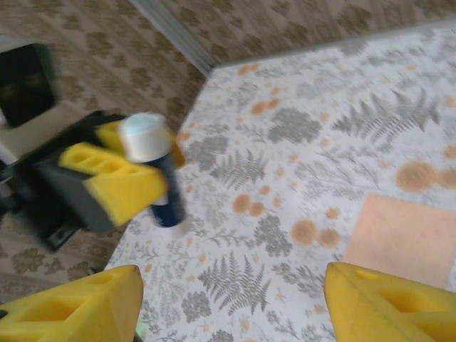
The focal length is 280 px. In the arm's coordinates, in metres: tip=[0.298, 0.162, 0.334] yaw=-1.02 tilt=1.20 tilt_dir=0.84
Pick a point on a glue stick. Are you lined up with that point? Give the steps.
Glue stick: at (143, 132)
Going straight down, the gripper lands: below the image
Offset right in the image ≈ -0.042 m
Offset up in the image ≈ 0.080 m
Image right, in the arm's axes = (cos(yaw), sin(yaw)) = (cos(-1.02), sin(-1.02)) = (0.523, -0.852)
Image up, in the arm's axes = (-sin(yaw), cos(yaw)) = (0.852, 0.523)
Move = offset right × image right + offset up × image up = -0.042 × (0.523, -0.852) + 0.080 × (0.852, 0.523) = (0.046, 0.078) m
New position = tip + move = (0.298, 0.162) + (0.046, 0.078) = (0.344, 0.240) m
Distance to move = √(0.046² + 0.078²) = 0.091 m
Lined up (within 0.02 m)? 0.091 ≥ 0.02, so no
